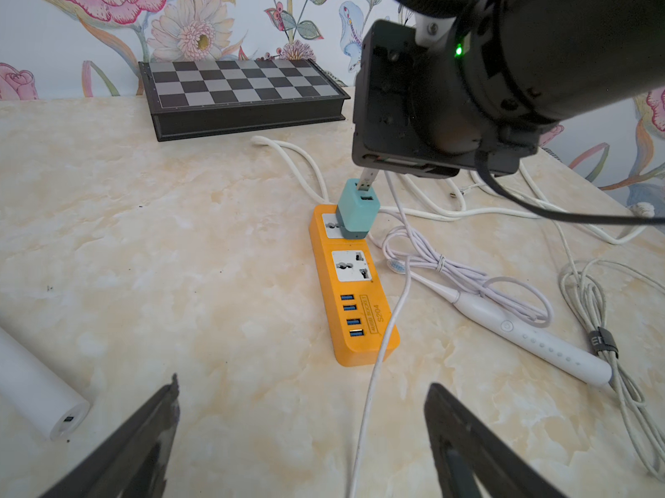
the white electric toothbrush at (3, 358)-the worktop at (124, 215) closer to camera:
the white electric toothbrush
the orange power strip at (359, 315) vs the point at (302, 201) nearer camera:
the orange power strip at (359, 315)
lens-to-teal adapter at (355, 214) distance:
0.268 m
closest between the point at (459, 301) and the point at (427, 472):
the point at (427, 472)
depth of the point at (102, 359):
0.201 m
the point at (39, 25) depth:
0.334 m
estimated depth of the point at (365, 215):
0.269 m
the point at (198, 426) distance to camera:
0.193 m
